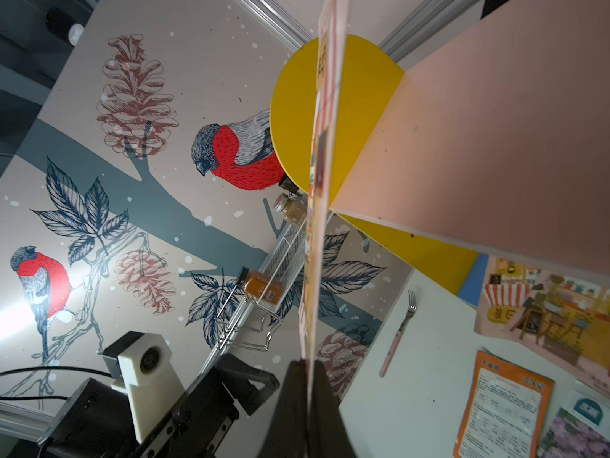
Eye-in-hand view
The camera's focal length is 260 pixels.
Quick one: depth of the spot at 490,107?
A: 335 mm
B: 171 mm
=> B
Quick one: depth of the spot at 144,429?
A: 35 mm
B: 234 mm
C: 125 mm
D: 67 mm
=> B
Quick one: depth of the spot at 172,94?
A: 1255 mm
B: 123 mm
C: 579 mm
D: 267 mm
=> C
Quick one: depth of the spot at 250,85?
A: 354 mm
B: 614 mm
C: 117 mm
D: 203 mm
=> B
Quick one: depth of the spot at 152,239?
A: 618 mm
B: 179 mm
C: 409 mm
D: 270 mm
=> A
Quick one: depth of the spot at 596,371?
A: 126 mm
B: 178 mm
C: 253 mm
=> C
